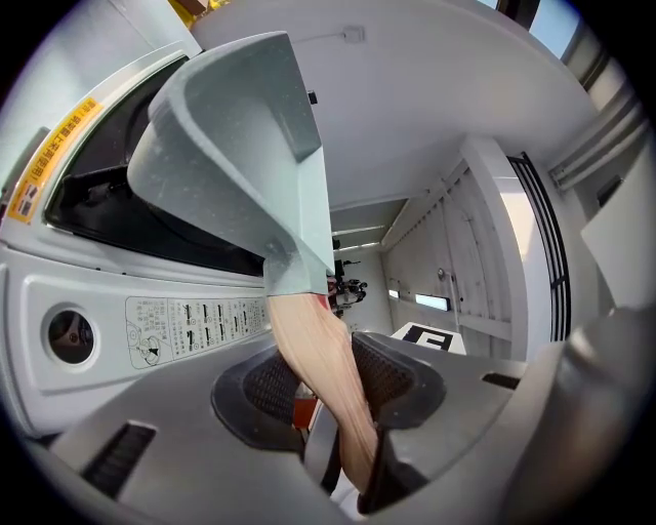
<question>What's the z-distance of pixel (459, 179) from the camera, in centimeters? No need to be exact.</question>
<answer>147 centimeters</answer>
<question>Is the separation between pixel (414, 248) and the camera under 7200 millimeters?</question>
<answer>yep</answer>
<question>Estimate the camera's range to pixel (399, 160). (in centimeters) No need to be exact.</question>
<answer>137 centimeters</answer>
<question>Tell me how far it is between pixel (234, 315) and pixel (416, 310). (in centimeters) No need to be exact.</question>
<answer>431 centimeters</answer>
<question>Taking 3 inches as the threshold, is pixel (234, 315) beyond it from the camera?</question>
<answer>yep</answer>
